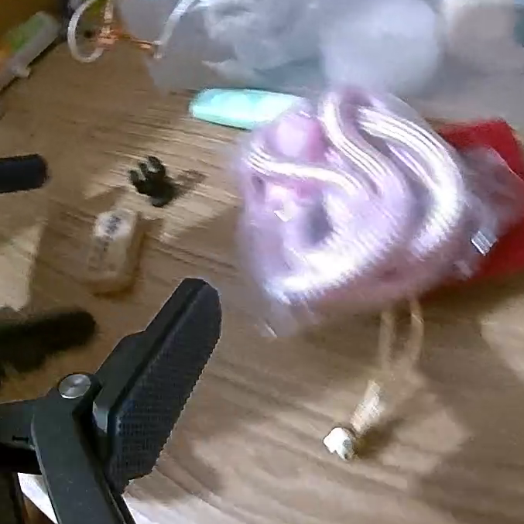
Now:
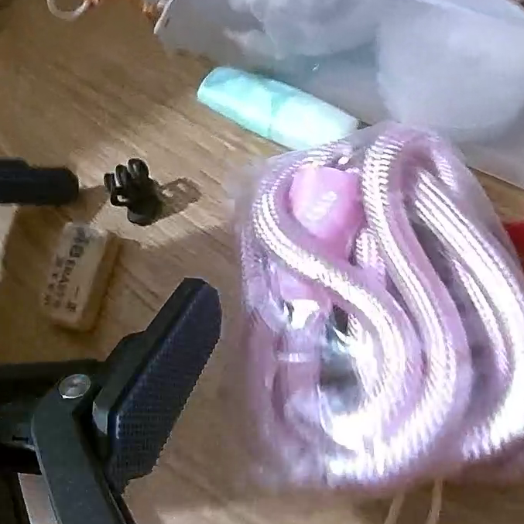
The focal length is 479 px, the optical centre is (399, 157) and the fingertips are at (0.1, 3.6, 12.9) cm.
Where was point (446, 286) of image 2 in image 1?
[389, 159]
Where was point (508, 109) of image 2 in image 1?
[421, 61]
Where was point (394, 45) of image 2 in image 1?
[330, 35]
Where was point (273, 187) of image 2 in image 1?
[258, 137]
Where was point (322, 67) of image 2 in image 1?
[285, 75]
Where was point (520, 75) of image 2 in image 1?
[428, 37]
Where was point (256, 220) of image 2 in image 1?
[251, 160]
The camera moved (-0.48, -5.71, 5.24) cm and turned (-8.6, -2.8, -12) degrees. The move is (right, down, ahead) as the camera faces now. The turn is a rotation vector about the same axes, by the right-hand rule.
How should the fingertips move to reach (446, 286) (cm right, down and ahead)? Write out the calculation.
In image 1: (389, 159)
Lens distortion: small
Corrected for the turn = (389, 159) rotated by (8.6, 2.8, 12) degrees = (420, 87)
Shift in y = 87 − 286 = -199 px
Pixels from centre = 87 − 157 = -70 px
Depth = (focal length × move down − pixels from centre × move ahead) / shift = (479 × (-5.71) − (-70) × 5.24) / (-199) = (-2735.09 − (-366.8)) / (-199) = -2368.29 / (-199) = 11.9 cm
Right of the camera = (x − centre x) × depth / focal length = (446 − 399) × 11.9 / 479 = 1.2 cm
Down from the camera = (y − centre y) × depth / focal length = (286 − 157) × 11.9 / 479 = 3.2 cm
From the fingertips = (right, down, depth) − fingertips = (1.2, 3.2, 11.9) − (0.1, 3.6, 12.9) = (1.1, -0.4, -1.0) cm
Would the fingertips close on that exact spot? yes
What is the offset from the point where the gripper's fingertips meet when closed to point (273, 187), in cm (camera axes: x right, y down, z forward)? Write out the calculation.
In image 1: (258, 137)
Lens distortion: small
Corrected for the turn = (258, 137) rotated by (8.6, 2.8, 12) degrees = (295, 38)
Shift in y = 38 − 187 = -149 px
Pixels from centre = 38 − 157 = -119 px
Depth = (focal length × move down − pixels from centre × move ahead) / shift = (479 × (-5.71) − (-119) × 5.24) / (-149) = (-2735.09 − (-623.56)) / (-149) = -2111.53 / (-149) = 14.2 cm
Right of the camera = (x − centre x) × depth / focal length = (273 − 399) × 14.2 / 479 = -3.7 cm
Down from the camera = (y − centre y) × depth / focal length = (187 − 157) × 14.2 / 479 = 0.9 cm
From the fingertips = (right, down, depth) − fingertips = (-3.7, 0.9, 14.2) − (0.1, 3.6, 12.9) = (-3.8, -2.7, 1.3) cm
Would the fingertips close on that exact spot? no
